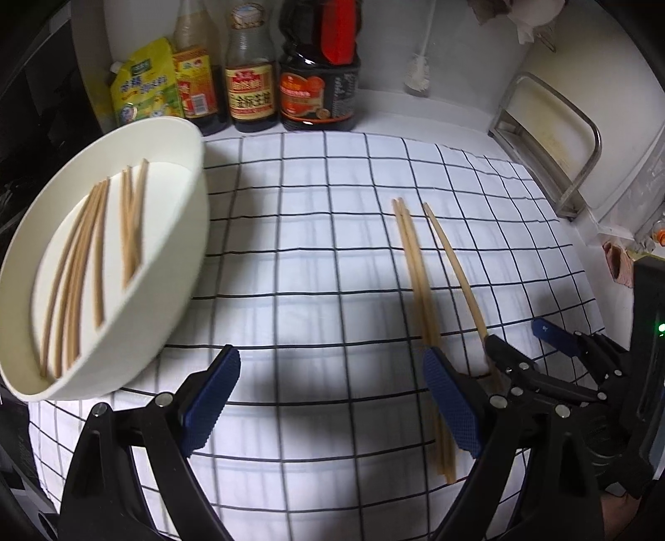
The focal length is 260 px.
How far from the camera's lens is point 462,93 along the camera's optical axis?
30.8cm

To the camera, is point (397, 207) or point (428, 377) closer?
point (428, 377)

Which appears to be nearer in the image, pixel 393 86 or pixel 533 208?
pixel 533 208

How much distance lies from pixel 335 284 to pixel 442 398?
12.0cm

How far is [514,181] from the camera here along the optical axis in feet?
0.886

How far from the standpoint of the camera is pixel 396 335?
17.6 centimetres

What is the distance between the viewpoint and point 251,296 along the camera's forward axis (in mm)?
182

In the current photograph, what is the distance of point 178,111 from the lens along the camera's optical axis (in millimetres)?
269

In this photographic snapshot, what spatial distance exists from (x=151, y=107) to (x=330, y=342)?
1.349 ft

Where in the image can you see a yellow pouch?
(141,88)

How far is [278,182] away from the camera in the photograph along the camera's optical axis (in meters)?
0.240

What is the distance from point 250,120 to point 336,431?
350 millimetres

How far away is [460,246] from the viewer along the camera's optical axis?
0.219 meters

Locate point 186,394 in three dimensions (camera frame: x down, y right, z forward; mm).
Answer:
(39, -50, 71)

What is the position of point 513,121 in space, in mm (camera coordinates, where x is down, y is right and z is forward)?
(-307, 353, 329)

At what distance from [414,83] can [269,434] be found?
46.0cm

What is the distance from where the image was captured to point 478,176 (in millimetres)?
263

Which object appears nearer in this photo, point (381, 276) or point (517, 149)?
point (381, 276)

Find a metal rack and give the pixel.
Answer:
[552,137]

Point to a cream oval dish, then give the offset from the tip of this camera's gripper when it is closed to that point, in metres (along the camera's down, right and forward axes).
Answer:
[182, 258], offset (-0.047, -0.089, 0.003)
